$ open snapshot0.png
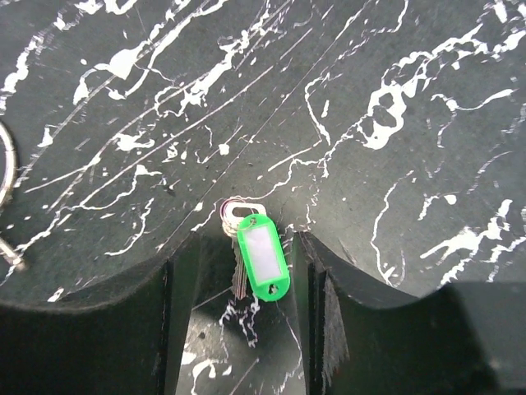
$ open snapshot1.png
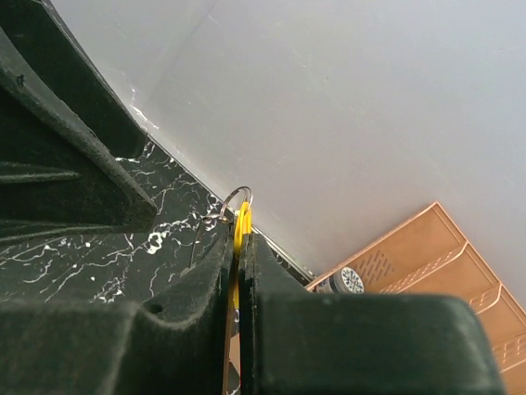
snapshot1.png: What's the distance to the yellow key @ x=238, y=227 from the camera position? It's roughly 138mm from the lens.
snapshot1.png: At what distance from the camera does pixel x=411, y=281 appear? Maybe 567mm.
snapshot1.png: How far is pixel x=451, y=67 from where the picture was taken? Somewhere near 525mm.
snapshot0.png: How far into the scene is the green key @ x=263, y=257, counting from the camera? That's 177mm.
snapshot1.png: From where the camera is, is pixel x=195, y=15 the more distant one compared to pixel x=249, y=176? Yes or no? No
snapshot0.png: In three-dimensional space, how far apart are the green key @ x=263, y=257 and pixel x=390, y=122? Roughly 110mm in a straight line.
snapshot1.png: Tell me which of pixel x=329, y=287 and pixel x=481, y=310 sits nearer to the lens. That's pixel x=481, y=310.
